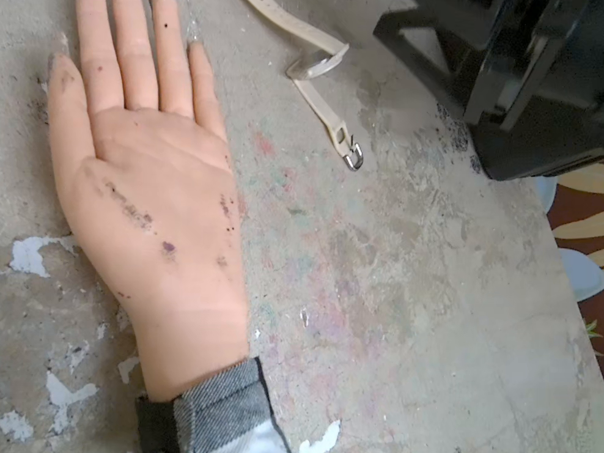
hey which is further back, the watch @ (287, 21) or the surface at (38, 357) watch @ (287, 21)
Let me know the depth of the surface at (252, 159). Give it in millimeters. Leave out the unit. 261
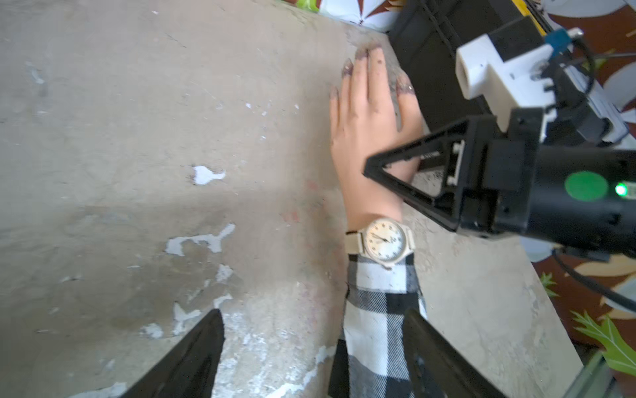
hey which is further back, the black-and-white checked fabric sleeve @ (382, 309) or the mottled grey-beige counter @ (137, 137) mottled grey-beige counter
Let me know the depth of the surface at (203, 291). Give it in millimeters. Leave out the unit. 202
